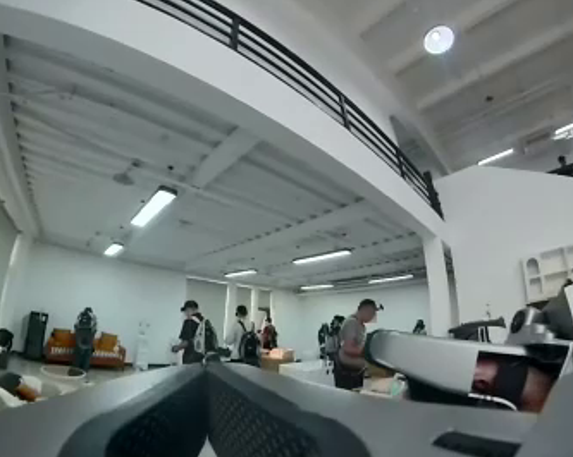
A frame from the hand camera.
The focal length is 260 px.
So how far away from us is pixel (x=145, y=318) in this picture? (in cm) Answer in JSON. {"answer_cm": 545}
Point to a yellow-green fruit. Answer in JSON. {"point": null}
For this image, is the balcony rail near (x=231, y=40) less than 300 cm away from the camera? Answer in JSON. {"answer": true}
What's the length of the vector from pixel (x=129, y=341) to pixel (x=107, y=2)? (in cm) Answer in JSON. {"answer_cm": 629}
